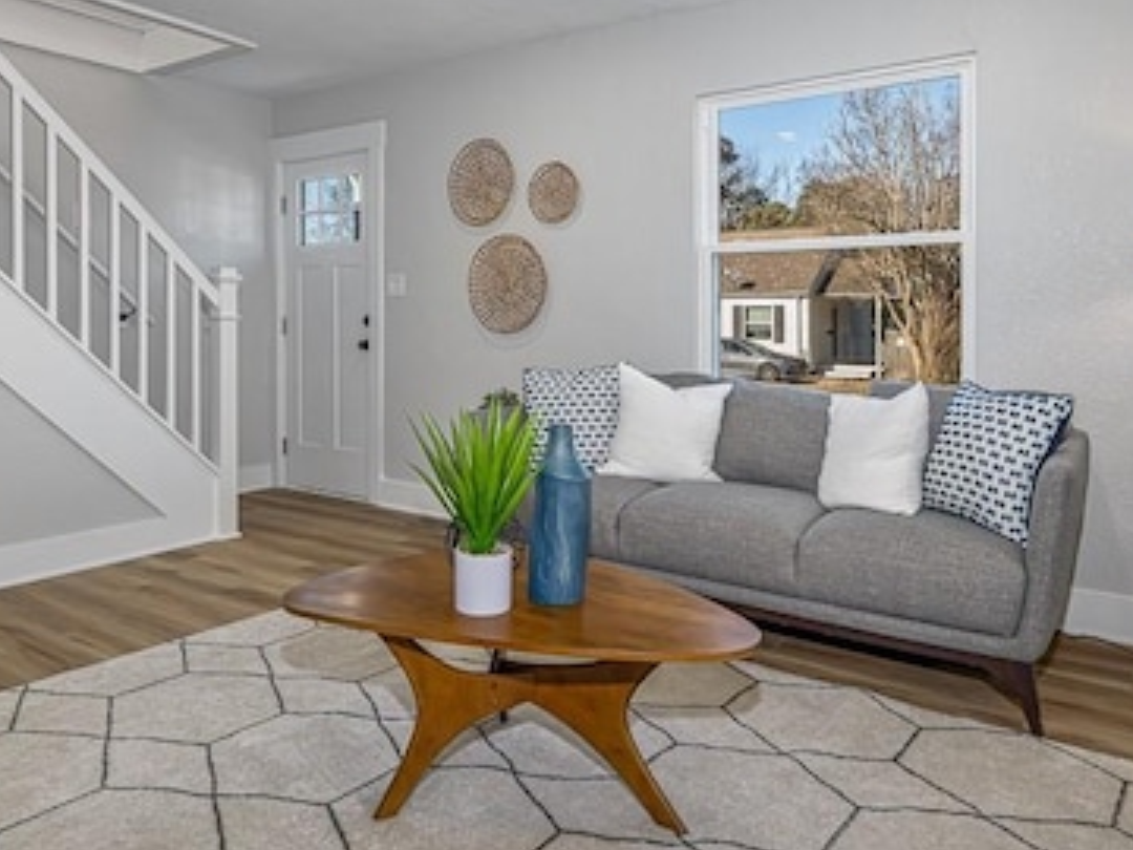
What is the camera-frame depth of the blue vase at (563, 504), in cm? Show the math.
Edges: (567, 424), (555, 608)
Real span across the view ≈ 40.3 cm
Span in pixels = √((567 - 555)² + (608 - 424)²) = 184 px
Focal length ≈ 970 px
Depth = focal length · real span / span in pixels = 970 · 40.3 / 184 = 212.5 cm
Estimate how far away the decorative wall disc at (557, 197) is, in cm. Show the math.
Edges: (555, 160), (554, 226)
Real span across the view ≈ 31.6 cm
Span in pixels = √((555 - 554)² + (226 - 160)²) = 66 px
Depth = focal length · real span / span in pixels = 970 · 31.6 / 66 = 464.4 cm
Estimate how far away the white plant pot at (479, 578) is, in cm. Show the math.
Edges: (484, 552), (483, 619)
Real span across the view ≈ 14.1 cm
Span in pixels = √((484 - 483)² + (619 - 552)²) = 67 px
Depth = focal length · real span / span in pixels = 970 · 14.1 / 67 = 204.1 cm
